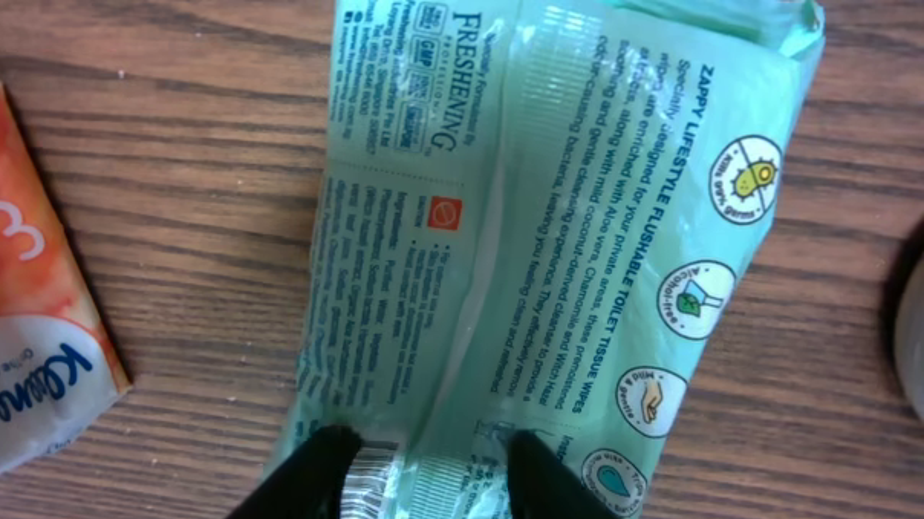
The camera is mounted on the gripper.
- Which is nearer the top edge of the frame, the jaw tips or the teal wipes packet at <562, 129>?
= the teal wipes packet at <562, 129>
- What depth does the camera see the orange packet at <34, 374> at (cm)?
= 9.8
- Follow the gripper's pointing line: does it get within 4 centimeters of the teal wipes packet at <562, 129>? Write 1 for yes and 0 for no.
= 0
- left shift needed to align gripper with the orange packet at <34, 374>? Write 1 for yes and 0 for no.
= 1
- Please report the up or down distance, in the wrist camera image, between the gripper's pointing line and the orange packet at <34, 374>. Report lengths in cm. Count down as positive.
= -1.2
